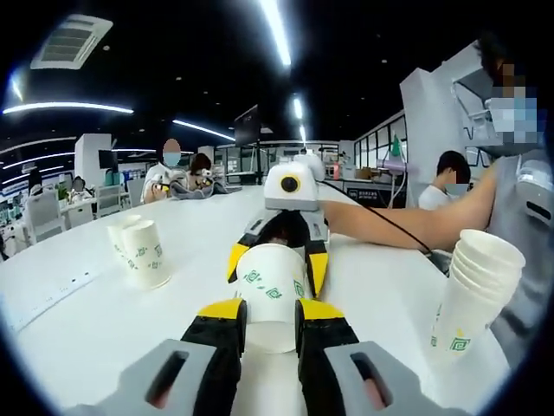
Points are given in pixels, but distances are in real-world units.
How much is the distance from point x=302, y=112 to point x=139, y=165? Somewhere around 5.357 meters.
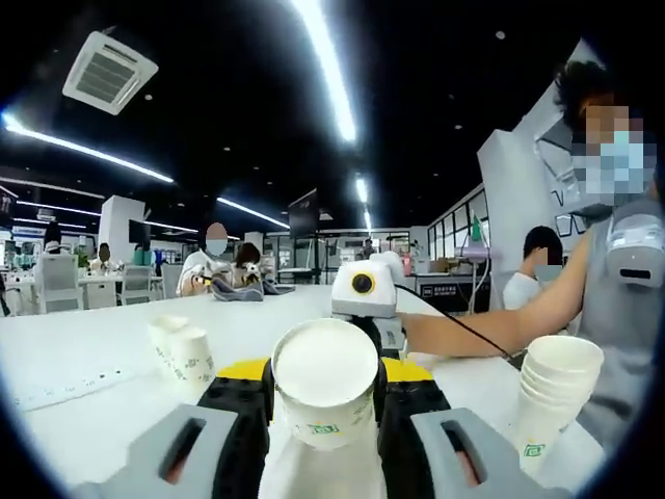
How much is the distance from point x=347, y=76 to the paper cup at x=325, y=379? Somewhere around 2.402 meters.
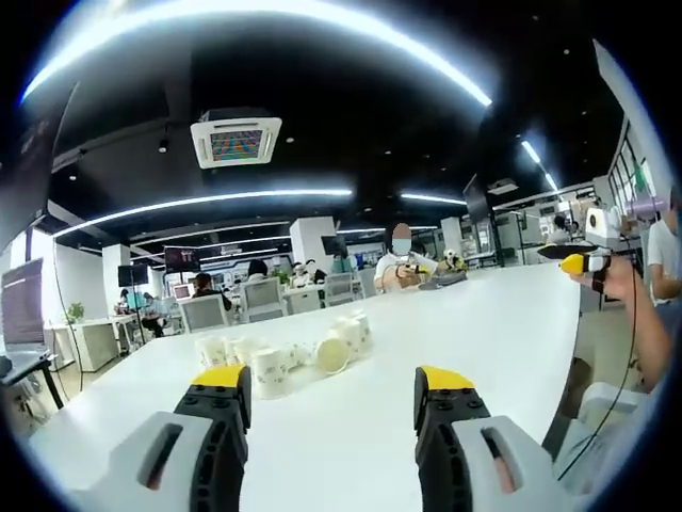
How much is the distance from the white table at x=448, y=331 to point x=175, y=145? Somewhere around 3.183 meters.
